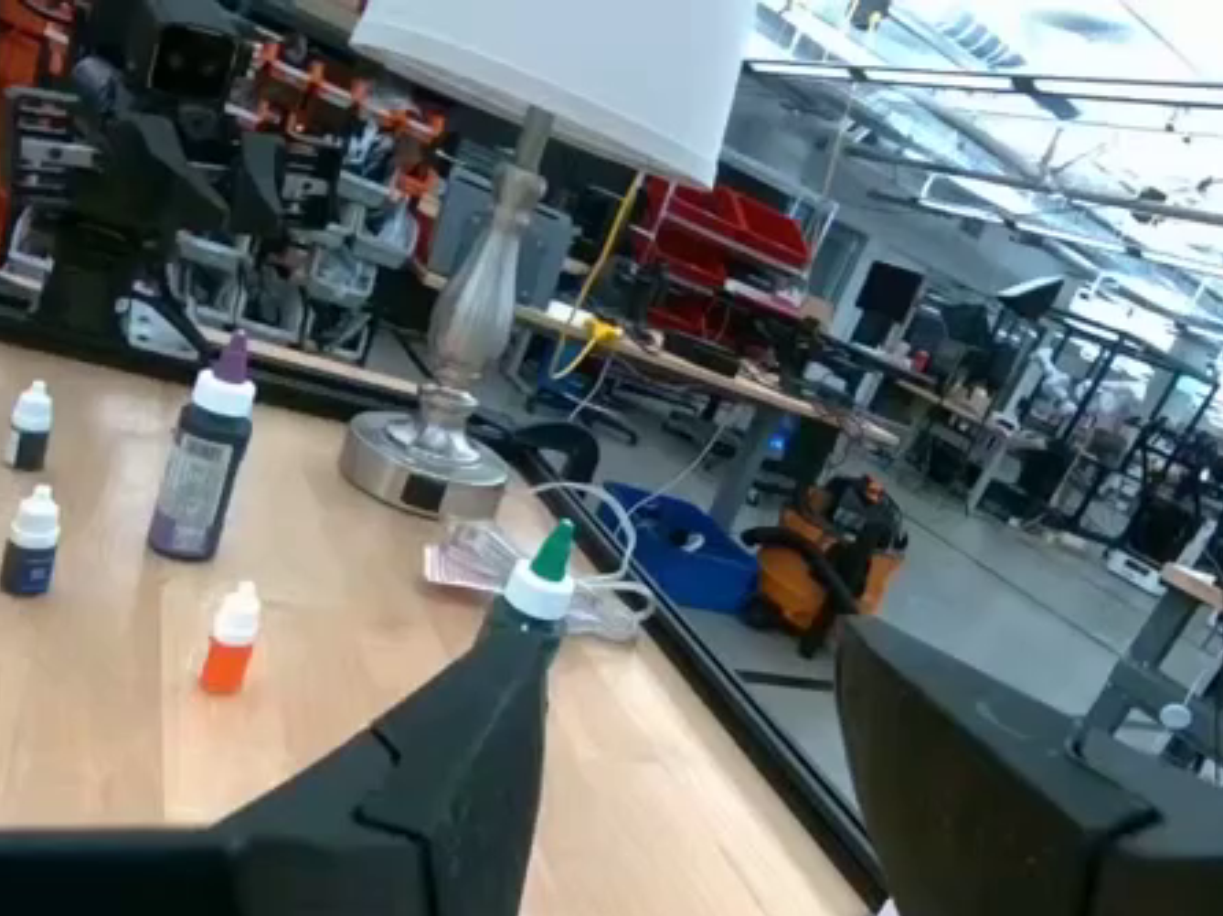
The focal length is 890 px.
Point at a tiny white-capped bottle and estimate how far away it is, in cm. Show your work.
Location: (34, 410)
Edge pixels: (22, 470), (38, 381)
Size in the image = sqrt((38 - 22)^2 + (470 - 381)^2) = 90 px
True size: about 4.9 cm
Depth = focal length * true size / size in the image = 890 * 4.9 / 90 = 48.5 cm
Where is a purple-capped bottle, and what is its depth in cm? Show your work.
Location: (209, 442)
Edge pixels: (175, 558), (243, 332)
Size in the image = sqrt((243 - 175)^2 + (558 - 332)^2) = 236 px
True size: about 12.0 cm
Depth = focal length * true size / size in the image = 890 * 12.0 / 236 = 45.3 cm
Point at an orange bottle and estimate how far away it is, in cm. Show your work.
Location: (239, 607)
Edge pixels: (219, 692), (247, 583)
Size in the image = sqrt((247 - 219)^2 + (692 - 583)^2) = 113 px
True size: about 4.8 cm
Depth = focal length * true size / size in the image = 890 * 4.8 / 113 = 37.8 cm
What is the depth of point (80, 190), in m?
0.475
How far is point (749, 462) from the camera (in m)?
3.295
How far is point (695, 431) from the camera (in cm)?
450.0
